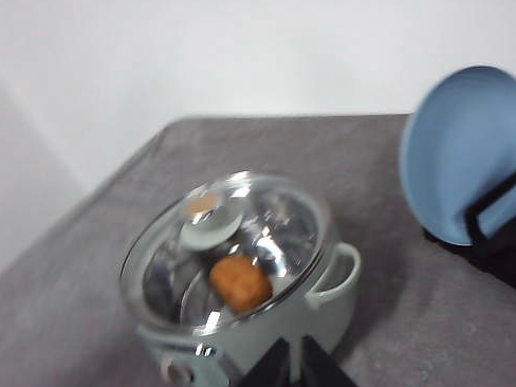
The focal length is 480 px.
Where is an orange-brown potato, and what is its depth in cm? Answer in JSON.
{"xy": [238, 281], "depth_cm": 52.7}
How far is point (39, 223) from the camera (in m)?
1.622
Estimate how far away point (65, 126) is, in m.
1.477
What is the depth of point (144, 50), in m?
1.071
